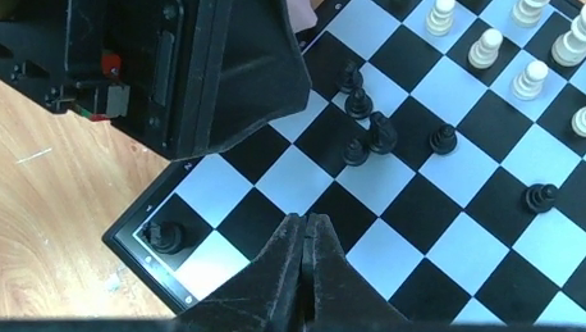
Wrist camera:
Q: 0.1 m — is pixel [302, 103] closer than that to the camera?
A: No.
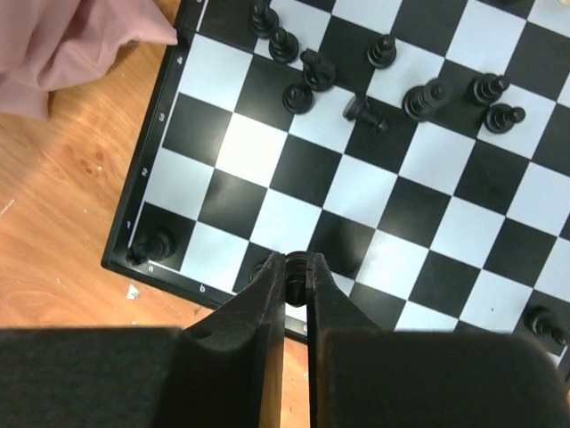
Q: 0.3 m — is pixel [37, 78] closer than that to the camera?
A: Yes.
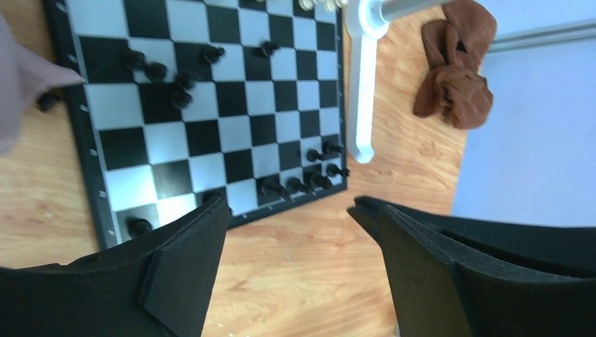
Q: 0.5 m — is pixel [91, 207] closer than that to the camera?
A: Yes.
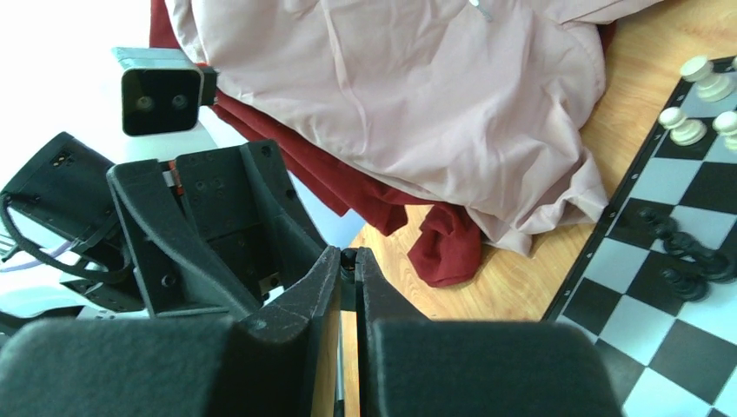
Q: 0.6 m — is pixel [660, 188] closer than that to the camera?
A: Yes.
